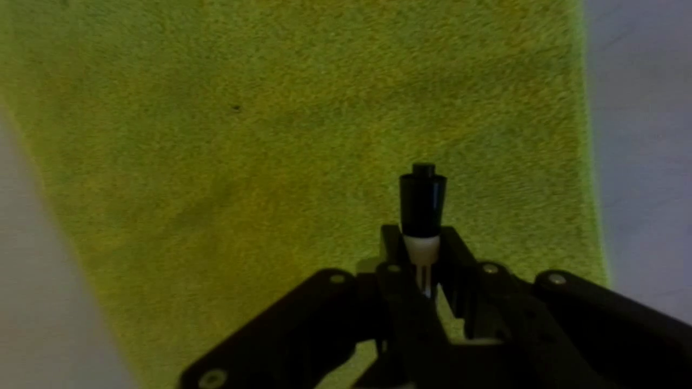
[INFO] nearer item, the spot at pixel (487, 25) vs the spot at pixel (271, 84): the spot at pixel (487, 25)
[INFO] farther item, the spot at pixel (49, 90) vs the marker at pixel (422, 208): the spot at pixel (49, 90)
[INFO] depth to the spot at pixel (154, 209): 24.5 cm
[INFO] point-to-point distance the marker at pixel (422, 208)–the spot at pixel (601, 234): 9.9 cm
